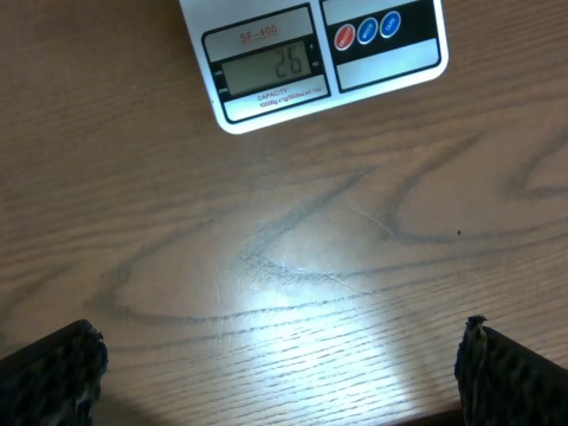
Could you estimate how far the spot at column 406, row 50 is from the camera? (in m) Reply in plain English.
The range from the camera to the spot at column 406, row 50 is 0.237 m.
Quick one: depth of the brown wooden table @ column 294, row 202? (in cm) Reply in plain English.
Measured from the camera, the brown wooden table @ column 294, row 202 is 26.6 cm away.
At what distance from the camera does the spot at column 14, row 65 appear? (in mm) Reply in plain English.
In camera coordinates, the spot at column 14, row 65 has a depth of 245 mm.
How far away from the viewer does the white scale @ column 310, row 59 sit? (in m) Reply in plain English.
In this image, the depth of the white scale @ column 310, row 59 is roughly 0.235 m.
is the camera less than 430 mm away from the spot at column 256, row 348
Yep
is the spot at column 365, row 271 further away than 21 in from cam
Nope
